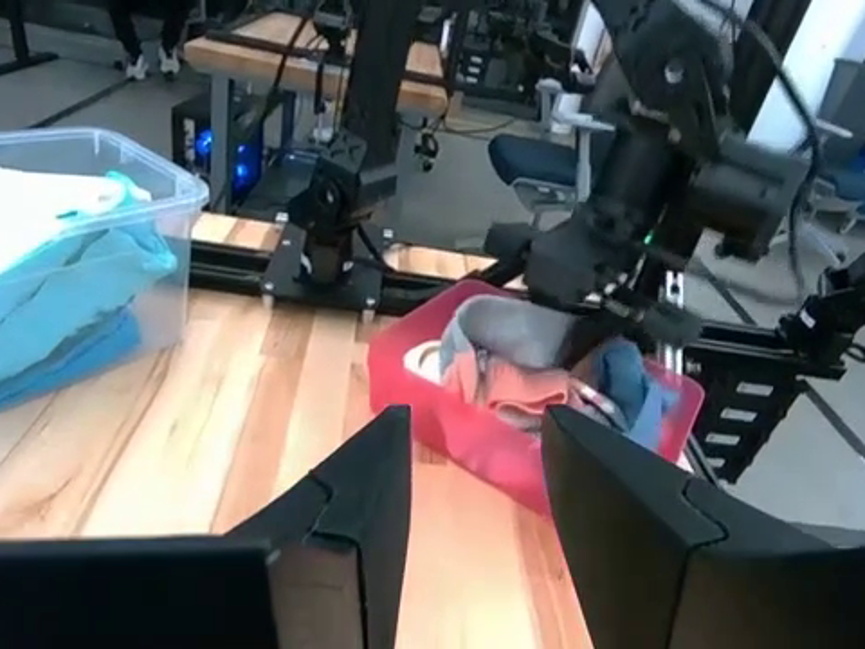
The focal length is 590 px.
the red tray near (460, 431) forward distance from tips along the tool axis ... 30.9 cm.
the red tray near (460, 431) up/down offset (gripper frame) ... 17.6 cm down.
